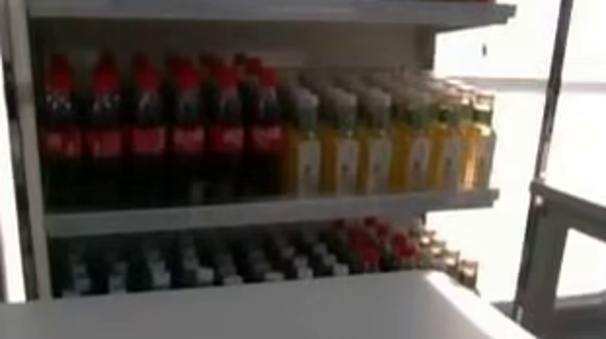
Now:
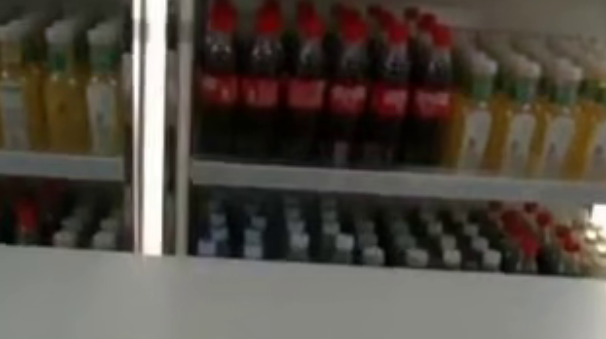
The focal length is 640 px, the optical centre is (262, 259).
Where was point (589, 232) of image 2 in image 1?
[423, 238]
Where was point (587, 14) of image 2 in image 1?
[394, 48]
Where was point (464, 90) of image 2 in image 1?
[293, 123]
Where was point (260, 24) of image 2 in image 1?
[97, 79]
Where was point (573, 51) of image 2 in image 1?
[384, 81]
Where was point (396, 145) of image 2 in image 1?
[237, 179]
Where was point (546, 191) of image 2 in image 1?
[380, 206]
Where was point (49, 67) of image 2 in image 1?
out of view
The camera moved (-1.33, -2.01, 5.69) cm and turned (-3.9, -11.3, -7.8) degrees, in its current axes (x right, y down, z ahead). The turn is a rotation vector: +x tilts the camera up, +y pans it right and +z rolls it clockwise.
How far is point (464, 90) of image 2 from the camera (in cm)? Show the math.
Same point in image 1: (293, 123)
Lens distortion: small
With the camera's turn undone = (293, 123) rotated by (3.9, 11.3, 7.8) degrees = (446, 86)
Disparity in x = 446 − 464 = -18 px
Pixels from centre = 446 − 262 = 184 px
Depth = (focal length × move right − pixels from centre × move ahead) ÷ disparity = (640 × (-1.33) − 184 × 5.69) ÷ (-18) = (-851.2 − 1046.96) ÷ (-18) = -1898.16 ÷ (-18) = 105.5 cm
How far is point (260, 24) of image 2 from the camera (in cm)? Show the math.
Same point in image 1: (97, 79)
Lens distortion: small
With the camera's turn undone = (97, 79) rotated by (3.9, 11.3, 7.8) degrees = (253, 24)
Disparity in x = 253 − 260 = -7 px, too small to triangulate
Estimated depth ≈ 102.4 cm
